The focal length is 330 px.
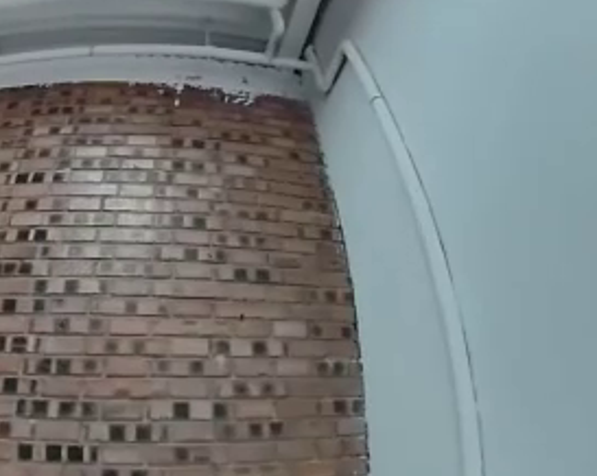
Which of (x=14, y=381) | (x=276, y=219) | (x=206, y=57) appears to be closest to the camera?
(x=14, y=381)

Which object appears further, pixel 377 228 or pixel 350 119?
pixel 350 119

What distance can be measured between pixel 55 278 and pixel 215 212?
1.777 ft

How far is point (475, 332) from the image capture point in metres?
0.67

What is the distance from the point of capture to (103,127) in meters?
1.14

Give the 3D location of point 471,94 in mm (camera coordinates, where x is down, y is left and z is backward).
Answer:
(-327, -383, -750)

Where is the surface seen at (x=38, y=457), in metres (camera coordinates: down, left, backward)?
(0.508, 0.627, -0.516)

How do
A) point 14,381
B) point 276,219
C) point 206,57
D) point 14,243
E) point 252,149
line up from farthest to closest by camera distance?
point 206,57, point 252,149, point 276,219, point 14,243, point 14,381

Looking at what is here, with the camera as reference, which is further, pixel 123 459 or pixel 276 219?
pixel 276 219

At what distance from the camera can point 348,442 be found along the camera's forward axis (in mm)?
855

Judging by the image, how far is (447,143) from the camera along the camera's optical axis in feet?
2.68

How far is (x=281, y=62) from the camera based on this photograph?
145.4 cm

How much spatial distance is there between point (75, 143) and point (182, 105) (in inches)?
17.75

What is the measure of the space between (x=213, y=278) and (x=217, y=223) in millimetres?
197

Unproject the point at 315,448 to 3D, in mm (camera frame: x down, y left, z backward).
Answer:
(571, -76, -808)

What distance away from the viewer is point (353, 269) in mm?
1143

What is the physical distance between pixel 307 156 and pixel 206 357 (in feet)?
2.95

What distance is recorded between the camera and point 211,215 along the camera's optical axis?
3.538ft

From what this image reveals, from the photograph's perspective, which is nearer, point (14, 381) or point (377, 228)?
point (14, 381)

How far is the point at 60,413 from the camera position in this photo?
23.54 inches

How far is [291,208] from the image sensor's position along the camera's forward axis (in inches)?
47.85

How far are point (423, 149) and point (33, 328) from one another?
1132 millimetres

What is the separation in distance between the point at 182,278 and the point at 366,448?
0.75m
